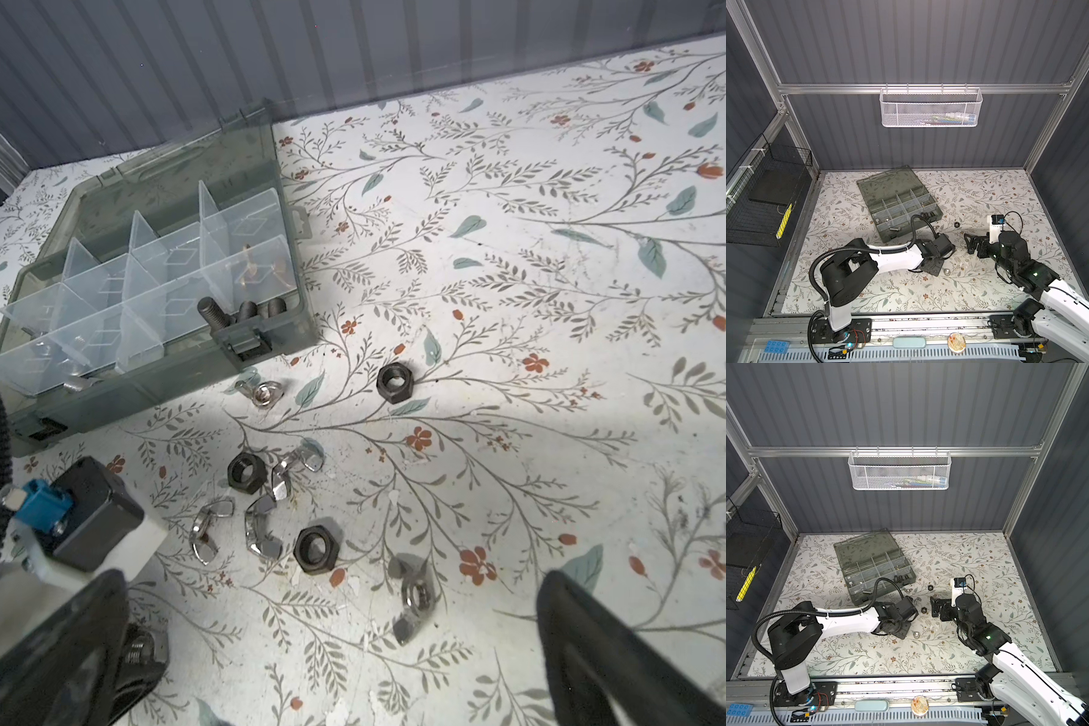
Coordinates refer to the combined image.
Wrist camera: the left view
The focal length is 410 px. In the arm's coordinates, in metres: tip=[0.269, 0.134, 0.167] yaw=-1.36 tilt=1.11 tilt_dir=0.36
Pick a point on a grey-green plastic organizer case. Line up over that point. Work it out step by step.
Grey-green plastic organizer case: pixel (149, 401)
Spot straight below the gripper: (420, 641)
Offset right in the image ≈ -0.205 m
Offset up in the image ≈ 0.158 m
Image right, in the arm's axes = (cos(yaw), sin(yaw)) = (cos(-1.36), sin(-1.36)) = (0.209, -0.978)
Image up, in the arm's axes = (-sin(yaw), cos(yaw)) = (0.978, 0.209)
Move = offset right × image right + offset up × image up = -0.205 × (0.209, -0.978) + 0.158 × (0.978, 0.209) = (0.112, 0.234) m
New position = tip + move = (0.269, 0.134) + (0.112, 0.234) = (0.381, 0.368) m
Length of the move = √(0.112² + 0.234²) = 0.259 m
Lined up to begin with (within 0.02 m)? 0.259 ≥ 0.02, so no
